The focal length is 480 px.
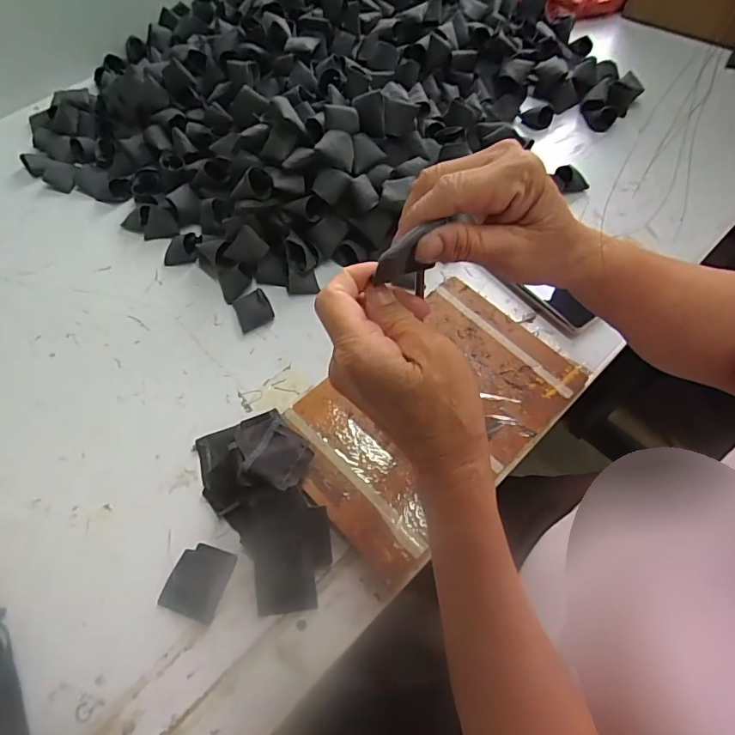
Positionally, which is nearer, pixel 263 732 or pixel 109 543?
pixel 263 732

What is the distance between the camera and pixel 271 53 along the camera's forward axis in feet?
2.088

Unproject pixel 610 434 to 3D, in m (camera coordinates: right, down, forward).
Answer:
(0.575, 0.159, 1.134)

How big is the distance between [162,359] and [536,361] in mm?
385

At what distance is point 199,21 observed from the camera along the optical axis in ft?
2.422

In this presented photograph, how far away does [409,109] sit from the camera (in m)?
0.544

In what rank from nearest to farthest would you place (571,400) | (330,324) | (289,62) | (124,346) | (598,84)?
(330,324) → (571,400) → (124,346) → (289,62) → (598,84)

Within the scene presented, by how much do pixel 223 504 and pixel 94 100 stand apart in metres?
0.632

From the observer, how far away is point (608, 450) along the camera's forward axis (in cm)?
113.3

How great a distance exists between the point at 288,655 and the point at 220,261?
398 mm

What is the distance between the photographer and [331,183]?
51.1cm

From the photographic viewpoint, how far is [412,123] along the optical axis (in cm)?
56.0

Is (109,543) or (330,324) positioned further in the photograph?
(109,543)

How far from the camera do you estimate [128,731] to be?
35.0 cm

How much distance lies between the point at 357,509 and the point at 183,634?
0.547ft

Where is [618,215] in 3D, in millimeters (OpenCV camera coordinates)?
(311, -189, 594)

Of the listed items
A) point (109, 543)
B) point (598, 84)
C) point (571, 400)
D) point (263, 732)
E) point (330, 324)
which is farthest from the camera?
point (598, 84)

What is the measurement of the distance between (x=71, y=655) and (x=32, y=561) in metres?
0.087

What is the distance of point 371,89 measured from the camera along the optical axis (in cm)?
54.2

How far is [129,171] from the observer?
639mm

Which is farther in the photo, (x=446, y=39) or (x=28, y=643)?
(x=446, y=39)

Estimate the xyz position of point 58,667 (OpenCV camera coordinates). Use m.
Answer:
(-0.237, 0.231, 0.369)

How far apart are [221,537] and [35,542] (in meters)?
0.160
